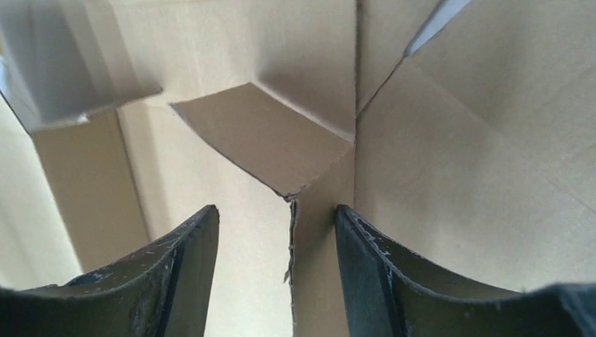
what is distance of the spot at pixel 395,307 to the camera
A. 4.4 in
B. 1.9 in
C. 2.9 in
C.
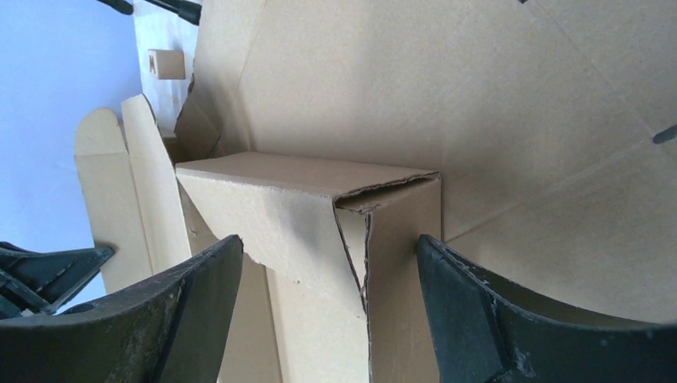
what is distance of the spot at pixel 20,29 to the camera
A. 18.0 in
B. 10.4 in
A.
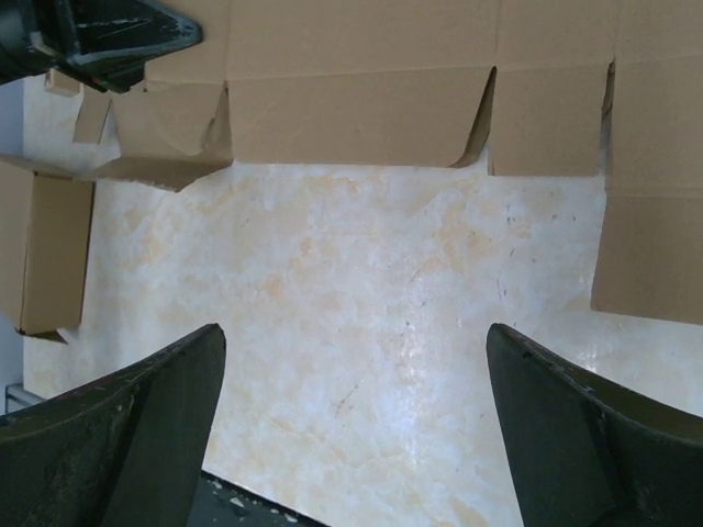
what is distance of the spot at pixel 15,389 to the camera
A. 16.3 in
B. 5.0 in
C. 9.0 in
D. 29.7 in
D.
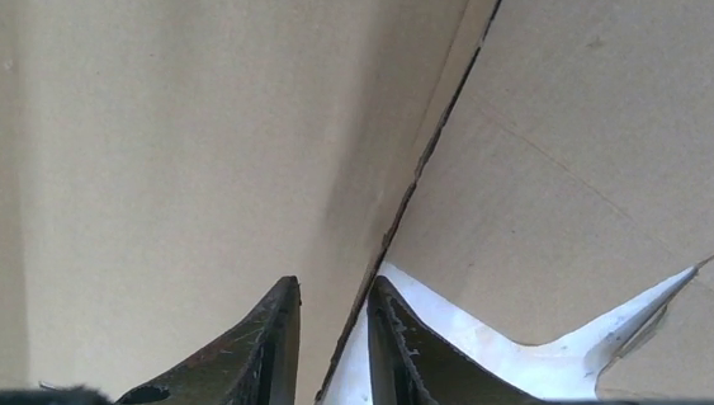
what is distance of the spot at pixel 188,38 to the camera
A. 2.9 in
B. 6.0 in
B.
